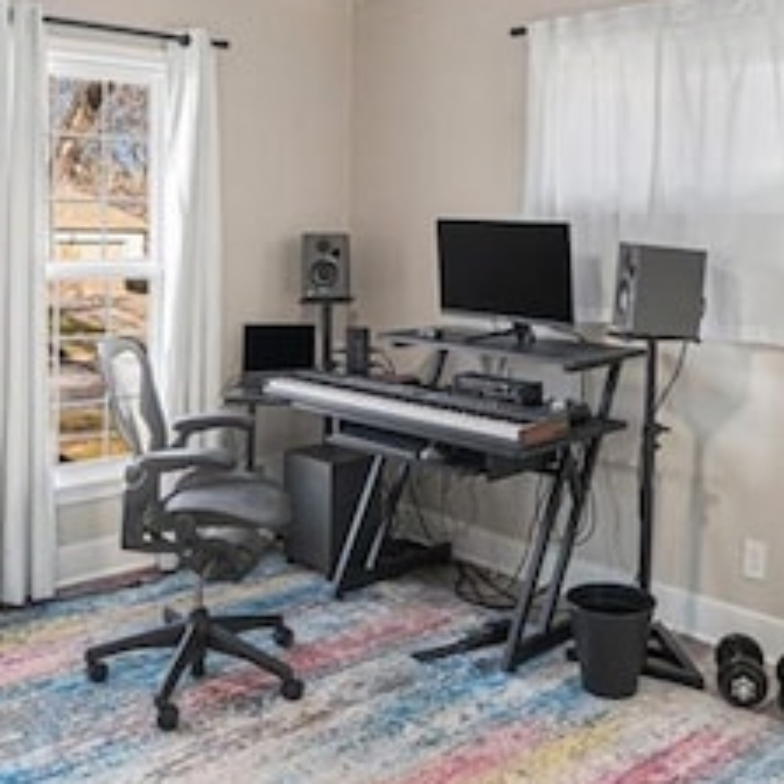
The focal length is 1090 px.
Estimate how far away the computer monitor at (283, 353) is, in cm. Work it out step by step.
Opposite edges: (240, 350), (317, 350)
Actual span ≈ 32.3 cm
Span in pixels = 317 − 240 = 77 px
Distance = focal length × actual span ÷ span in pixels = 1090 × 32.3 ÷ 77 = 457.2 cm
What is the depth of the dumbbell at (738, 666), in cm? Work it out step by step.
Opposite edges: (741, 632), (741, 708)
Actual span ≈ 22.1 cm
Span in pixels = 708 − 632 = 76 px
Distance = focal length × actual span ÷ span in pixels = 1090 × 22.1 ÷ 76 = 317.0 cm
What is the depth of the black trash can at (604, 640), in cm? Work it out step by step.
Opposite edges: (609, 581), (609, 700)
Actual span ≈ 35.0 cm
Span in pixels = 700 − 581 = 119 px
Distance = focal length × actual span ÷ span in pixels = 1090 × 35.0 ÷ 119 = 320.6 cm
